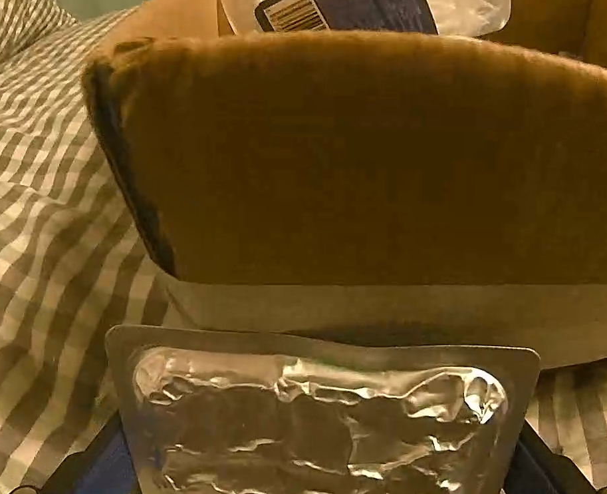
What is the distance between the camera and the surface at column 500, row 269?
6.6 centimetres
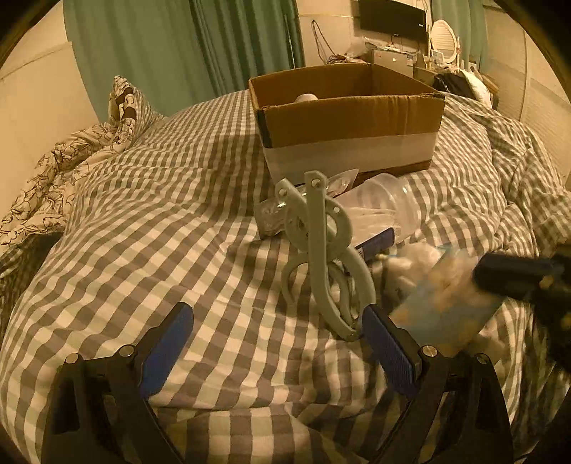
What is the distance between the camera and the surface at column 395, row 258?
14.6 centimetres
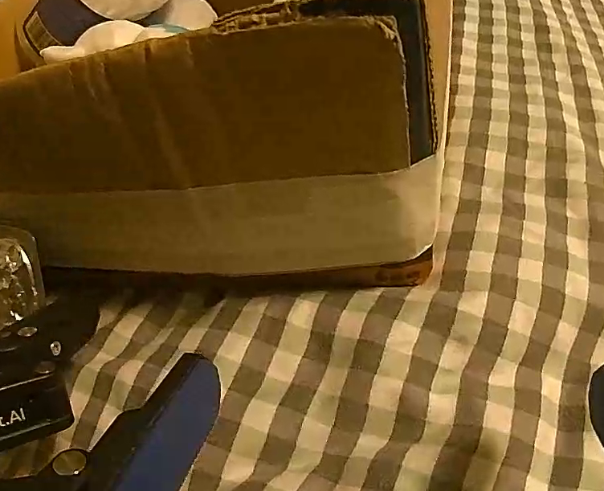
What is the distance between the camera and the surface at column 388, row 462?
13.7 centimetres
